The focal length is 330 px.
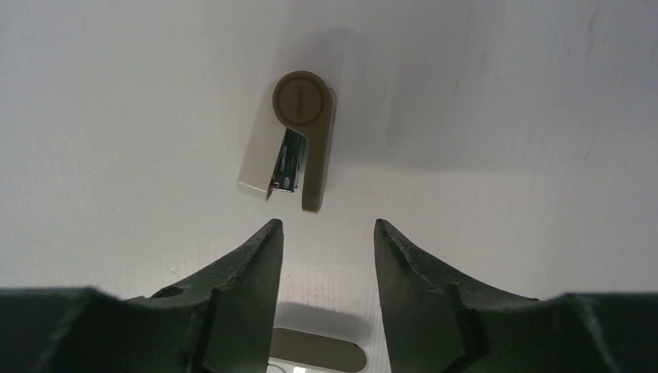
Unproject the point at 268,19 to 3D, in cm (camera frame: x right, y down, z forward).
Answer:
(-3.1, -8.1, 16.1)

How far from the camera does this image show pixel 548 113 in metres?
0.164

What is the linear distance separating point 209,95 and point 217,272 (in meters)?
0.114

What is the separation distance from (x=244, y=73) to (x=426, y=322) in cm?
14.6

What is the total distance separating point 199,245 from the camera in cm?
19.4

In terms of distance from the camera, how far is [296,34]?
162mm

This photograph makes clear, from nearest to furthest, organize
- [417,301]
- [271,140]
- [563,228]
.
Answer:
1. [417,301]
2. [271,140]
3. [563,228]

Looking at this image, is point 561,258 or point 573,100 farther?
point 561,258

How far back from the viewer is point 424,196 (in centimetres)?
17.8

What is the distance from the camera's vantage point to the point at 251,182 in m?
0.159

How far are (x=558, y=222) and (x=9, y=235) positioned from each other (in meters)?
0.317

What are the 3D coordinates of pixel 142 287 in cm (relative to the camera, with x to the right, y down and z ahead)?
(-11.7, 6.2, 20.4)

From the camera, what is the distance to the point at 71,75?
0.568 feet

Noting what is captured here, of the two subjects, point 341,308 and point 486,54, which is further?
point 341,308

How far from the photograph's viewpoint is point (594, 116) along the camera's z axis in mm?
163

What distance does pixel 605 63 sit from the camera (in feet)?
0.514

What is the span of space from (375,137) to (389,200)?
34 mm

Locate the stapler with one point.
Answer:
(291, 140)
